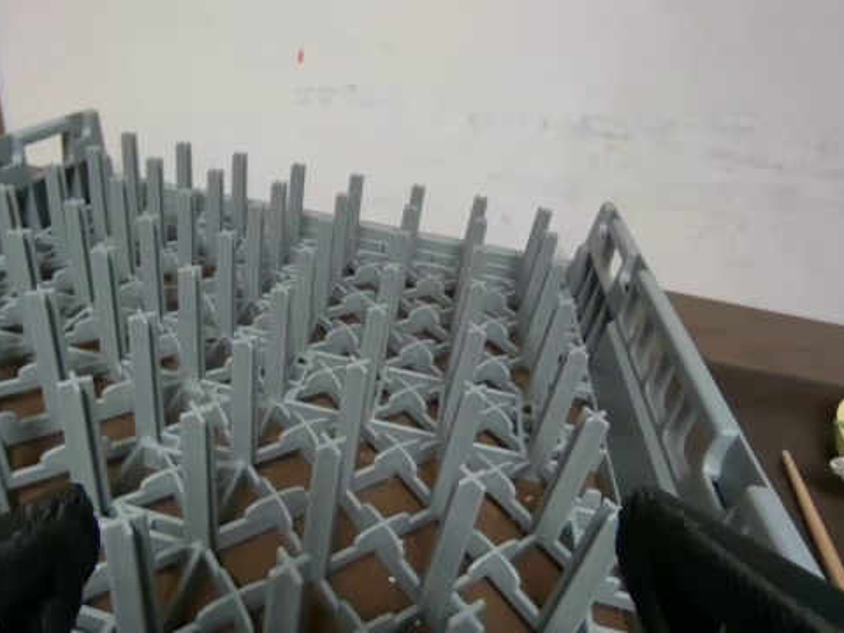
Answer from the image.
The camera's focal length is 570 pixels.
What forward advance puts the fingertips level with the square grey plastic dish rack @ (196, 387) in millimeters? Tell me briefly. Around 220 mm to go.
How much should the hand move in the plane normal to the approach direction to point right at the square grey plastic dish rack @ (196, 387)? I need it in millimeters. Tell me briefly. Shift 93 mm to the left and 117 mm down.
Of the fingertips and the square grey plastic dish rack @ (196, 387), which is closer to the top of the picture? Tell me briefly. The square grey plastic dish rack @ (196, 387) is nearer the top of the picture than the fingertips.
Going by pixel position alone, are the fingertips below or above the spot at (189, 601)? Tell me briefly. The fingertips appear above the spot at (189, 601) in the picture.
